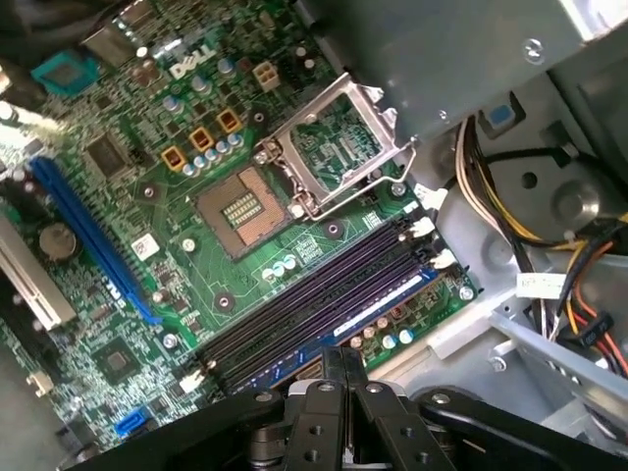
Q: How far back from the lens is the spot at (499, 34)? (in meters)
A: 0.10 meters
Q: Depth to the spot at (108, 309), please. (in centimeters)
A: 22 centimeters
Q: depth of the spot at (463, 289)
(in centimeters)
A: 22 centimeters
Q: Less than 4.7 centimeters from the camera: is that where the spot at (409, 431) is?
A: no
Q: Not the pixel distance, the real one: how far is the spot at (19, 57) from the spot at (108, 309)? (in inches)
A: 5 inches
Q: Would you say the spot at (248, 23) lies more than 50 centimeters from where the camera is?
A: no
